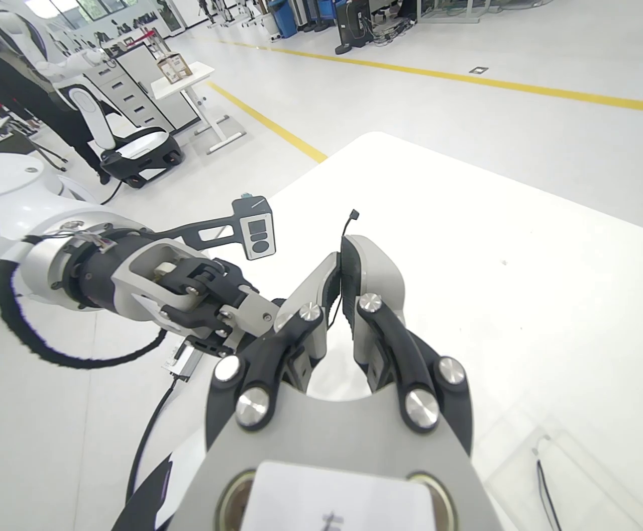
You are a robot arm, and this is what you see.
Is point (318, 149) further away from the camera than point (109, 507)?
yes

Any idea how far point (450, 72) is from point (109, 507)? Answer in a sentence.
The segment joining point (450, 72) and point (109, 507) has a length of 368 cm.

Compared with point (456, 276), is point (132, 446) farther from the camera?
yes

